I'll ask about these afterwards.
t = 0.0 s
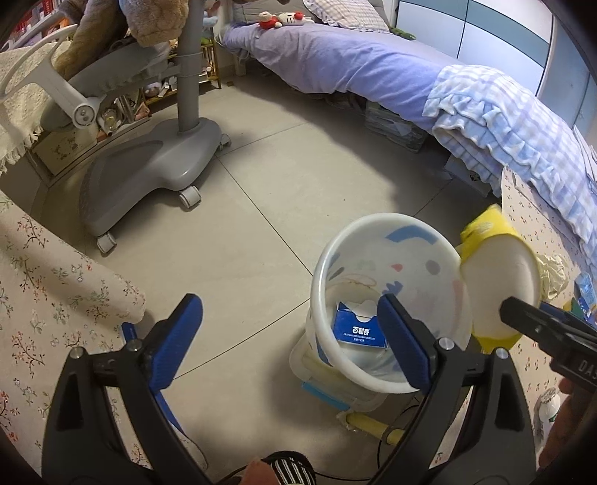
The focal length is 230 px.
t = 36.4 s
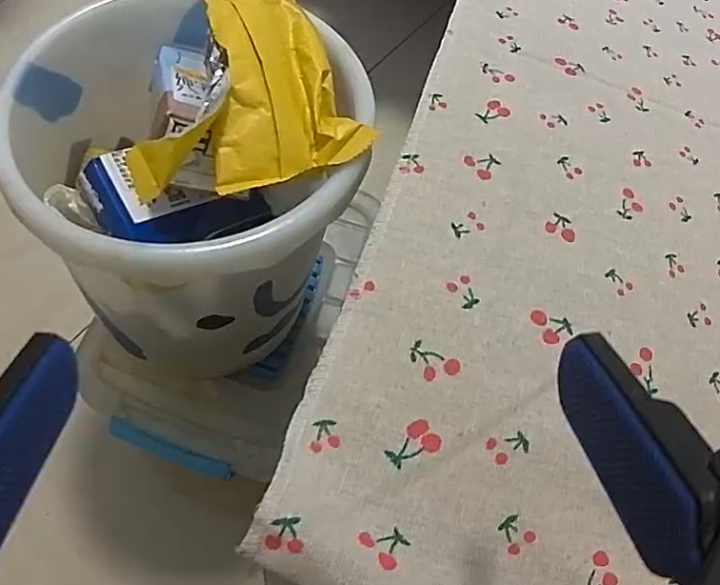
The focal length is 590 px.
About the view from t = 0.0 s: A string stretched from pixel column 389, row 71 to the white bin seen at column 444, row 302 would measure 650 millimetres.
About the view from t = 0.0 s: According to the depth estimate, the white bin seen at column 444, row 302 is 227 millimetres from the camera.
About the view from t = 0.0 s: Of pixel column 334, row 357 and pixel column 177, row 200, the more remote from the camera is pixel column 177, row 200.
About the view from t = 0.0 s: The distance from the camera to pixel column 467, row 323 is 175 millimetres.
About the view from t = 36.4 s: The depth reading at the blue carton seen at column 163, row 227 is 266 millimetres.
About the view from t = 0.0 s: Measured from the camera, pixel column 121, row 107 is 878 millimetres away.
